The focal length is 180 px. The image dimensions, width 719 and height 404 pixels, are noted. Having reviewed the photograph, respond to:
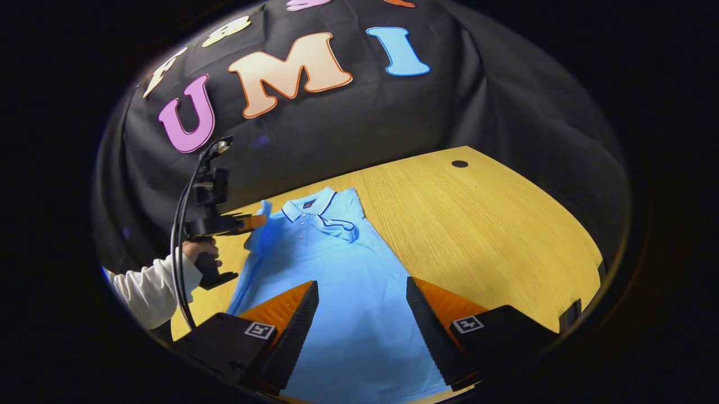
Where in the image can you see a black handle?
[210,272]

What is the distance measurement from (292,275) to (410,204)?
301mm

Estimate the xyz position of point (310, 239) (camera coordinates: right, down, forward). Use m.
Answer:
(-0.109, 0.080, 0.372)

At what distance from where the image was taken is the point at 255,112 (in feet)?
1.351

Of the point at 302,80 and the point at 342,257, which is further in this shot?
the point at 302,80

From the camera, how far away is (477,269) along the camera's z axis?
0.729 feet

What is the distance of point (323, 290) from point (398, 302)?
123 mm

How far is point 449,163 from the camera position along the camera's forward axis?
0.511m

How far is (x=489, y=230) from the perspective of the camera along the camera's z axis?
27.3cm

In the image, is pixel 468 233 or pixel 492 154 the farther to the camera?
pixel 492 154

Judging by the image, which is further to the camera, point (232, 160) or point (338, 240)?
point (232, 160)

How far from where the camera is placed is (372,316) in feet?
0.692

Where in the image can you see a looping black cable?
(175,247)

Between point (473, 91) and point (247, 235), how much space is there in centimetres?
103.6

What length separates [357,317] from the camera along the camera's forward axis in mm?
214

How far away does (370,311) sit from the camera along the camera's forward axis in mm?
219

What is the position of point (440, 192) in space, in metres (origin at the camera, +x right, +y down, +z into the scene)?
(0.193, -0.040, 0.405)

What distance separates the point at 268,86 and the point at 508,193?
0.750 meters

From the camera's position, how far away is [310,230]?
395mm
